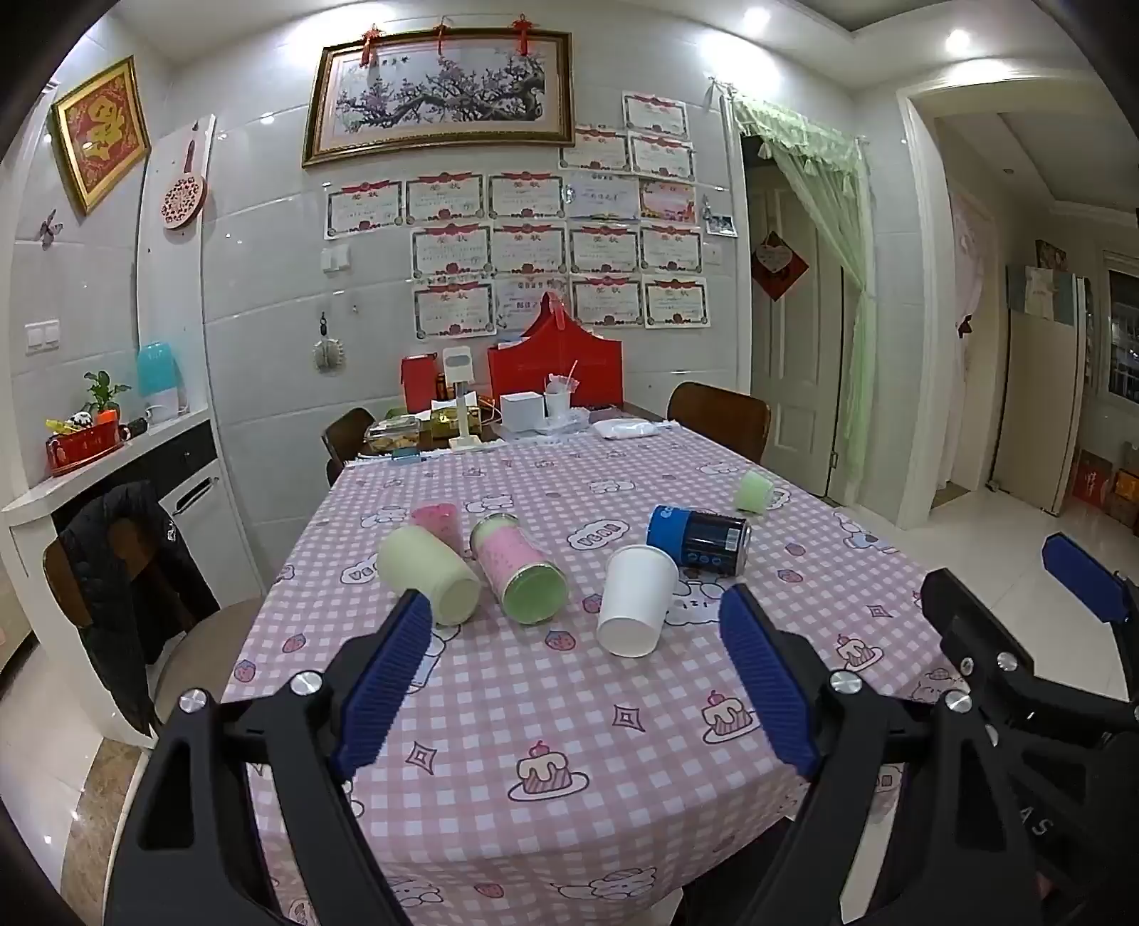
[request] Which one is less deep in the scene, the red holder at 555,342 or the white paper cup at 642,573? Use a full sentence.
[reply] Depth-wise, of the red holder at 555,342 and the white paper cup at 642,573, the nearer is the white paper cup.
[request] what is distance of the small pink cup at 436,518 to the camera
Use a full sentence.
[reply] Measured from the camera, the small pink cup at 436,518 is 49.3 centimeters away.
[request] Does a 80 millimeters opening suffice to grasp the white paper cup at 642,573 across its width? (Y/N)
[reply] Y
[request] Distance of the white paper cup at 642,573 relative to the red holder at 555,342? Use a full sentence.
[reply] The white paper cup at 642,573 lies at a distance from the red holder at 555,342 of about 102.9 centimeters.
